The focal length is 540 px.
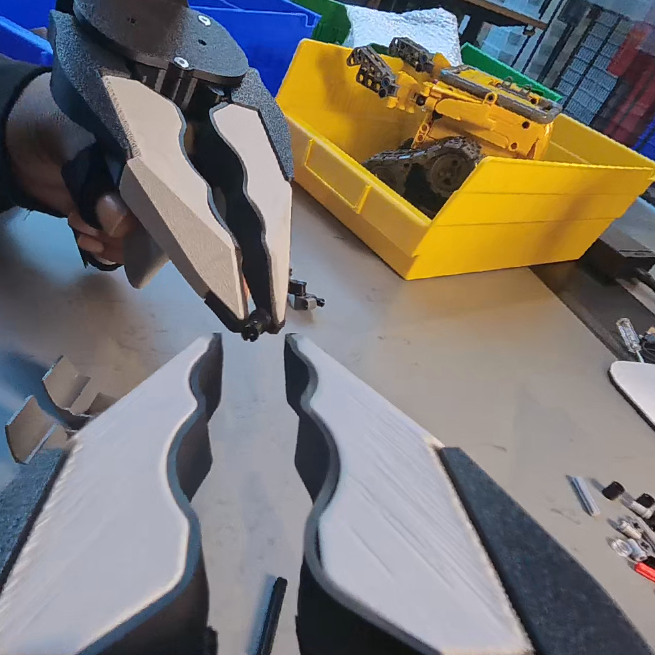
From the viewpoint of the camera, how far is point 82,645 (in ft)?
0.183

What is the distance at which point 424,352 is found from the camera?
1.184 feet

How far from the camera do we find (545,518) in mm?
276

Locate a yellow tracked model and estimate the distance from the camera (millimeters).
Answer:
(453,126), 480 millimeters

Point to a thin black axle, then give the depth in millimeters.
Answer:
[270, 619], 175 millimeters

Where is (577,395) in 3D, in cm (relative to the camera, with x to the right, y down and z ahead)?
(16.5, 5.1, 38.5)

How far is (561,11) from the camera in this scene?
543.4cm

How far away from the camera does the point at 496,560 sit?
0.074 meters

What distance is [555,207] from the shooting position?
48.1 centimetres

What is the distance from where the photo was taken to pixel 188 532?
0.239ft

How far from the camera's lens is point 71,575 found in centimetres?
6.4
